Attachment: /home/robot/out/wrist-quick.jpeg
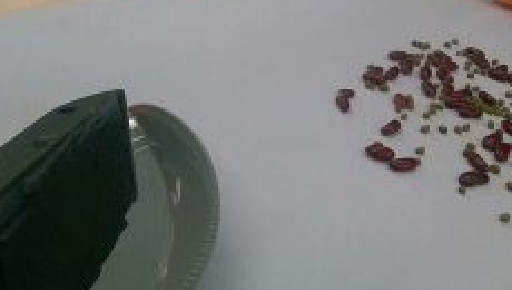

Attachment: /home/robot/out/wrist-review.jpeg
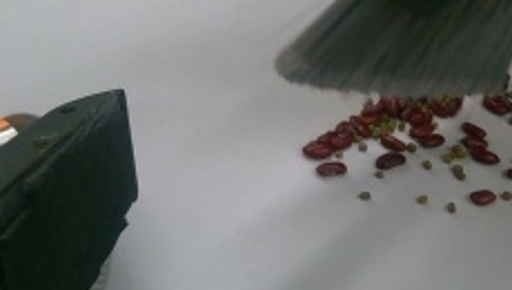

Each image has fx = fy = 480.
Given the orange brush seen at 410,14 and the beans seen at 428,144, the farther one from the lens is the beans.
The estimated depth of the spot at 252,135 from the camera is 26.4 cm.
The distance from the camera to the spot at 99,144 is 8.3 cm.
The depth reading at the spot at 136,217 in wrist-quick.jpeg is 22.4 cm.
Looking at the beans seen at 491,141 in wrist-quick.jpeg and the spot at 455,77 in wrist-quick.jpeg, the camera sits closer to the beans seen at 491,141 in wrist-quick.jpeg.
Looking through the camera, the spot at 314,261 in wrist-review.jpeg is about 20.9 cm away.
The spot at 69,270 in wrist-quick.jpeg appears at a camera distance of 7.6 cm.
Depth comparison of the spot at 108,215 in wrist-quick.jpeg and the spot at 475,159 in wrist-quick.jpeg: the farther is the spot at 475,159 in wrist-quick.jpeg.
